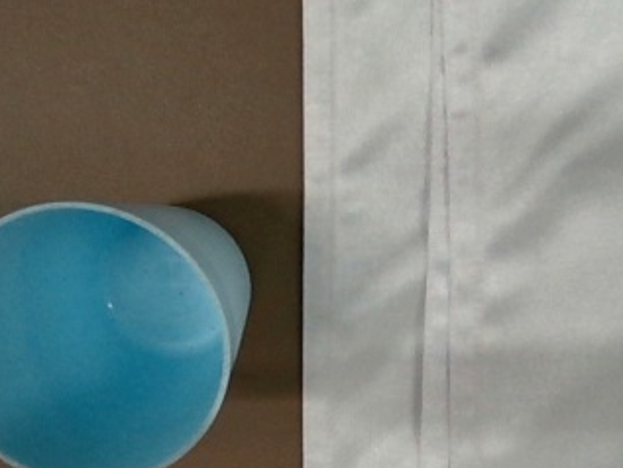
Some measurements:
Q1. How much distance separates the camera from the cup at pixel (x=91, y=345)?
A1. 27.3 cm

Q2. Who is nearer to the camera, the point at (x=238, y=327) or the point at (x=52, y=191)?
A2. The point at (x=238, y=327)

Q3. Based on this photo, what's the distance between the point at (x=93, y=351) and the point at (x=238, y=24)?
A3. 12.3 cm

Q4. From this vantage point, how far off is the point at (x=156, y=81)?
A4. 27.4 cm

